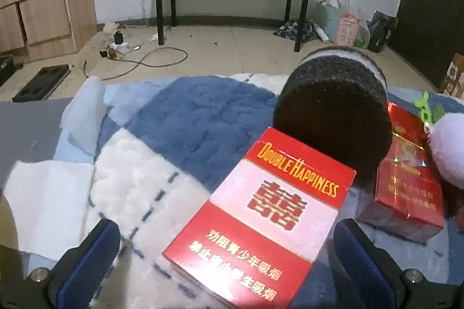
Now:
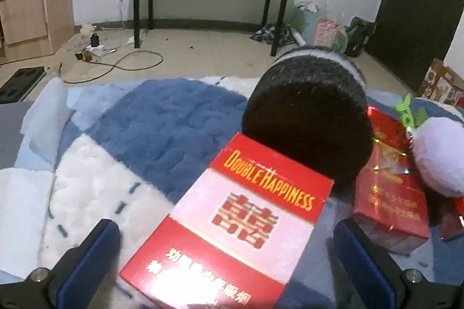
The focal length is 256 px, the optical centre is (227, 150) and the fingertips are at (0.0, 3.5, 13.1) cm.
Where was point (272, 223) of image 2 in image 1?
[301, 208]
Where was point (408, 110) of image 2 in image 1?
[426, 106]
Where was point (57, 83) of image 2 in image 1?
[95, 80]
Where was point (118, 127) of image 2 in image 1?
[155, 122]
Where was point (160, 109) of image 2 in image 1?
[195, 105]
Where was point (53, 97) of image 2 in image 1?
[91, 93]
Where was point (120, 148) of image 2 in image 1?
[158, 141]
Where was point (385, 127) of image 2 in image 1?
[405, 122]
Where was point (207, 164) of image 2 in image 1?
[241, 155]
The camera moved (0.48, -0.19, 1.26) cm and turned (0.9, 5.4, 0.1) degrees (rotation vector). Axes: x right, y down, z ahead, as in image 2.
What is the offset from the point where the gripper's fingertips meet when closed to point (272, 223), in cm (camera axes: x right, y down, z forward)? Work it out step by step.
In image 1: (301, 208)
Lens distortion: small
With the camera's turn undone = (301, 208) rotated by (-0.9, -5.4, -0.1) degrees = (276, 211)
Shift in y = 211 - 223 = -12 px
Pixels from centre = 211 - 150 = 61 px
Depth = (focal length * move down - pixels from centre * move ahead) / shift = (256 * (-0.19) - 61 * 1.26) / (-12) = (-48.64 - 76.86) / (-12) = -125.5 / (-12) = 10.5 cm
Right of the camera = (x - centre x) * depth / focal length = (272 - 227) * 10.5 / 256 = 1.8 cm
Down from the camera = (y - centre y) * depth / focal length = (223 - 150) * 10.5 / 256 = 3.0 cm
Offset = (right, down, depth) - fingertips = (1.8, 3.0, 10.5) - (0.0, 3.5, 13.1) = (1.8, -0.5, -2.6) cm
Between the fingers? maybe
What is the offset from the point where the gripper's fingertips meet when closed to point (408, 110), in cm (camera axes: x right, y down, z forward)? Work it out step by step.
In image 1: (426, 106)
Lens distortion: too large to triangulate
Depth: about 14.9 cm
Right of the camera: about 13.0 cm
Down from the camera: about -2.9 cm
Offset = (right, down, depth) - fingertips = (13.0, -2.9, 14.9) - (0.0, 3.5, 13.1) = (13.0, -6.4, 1.8) cm
Between the fingers? no
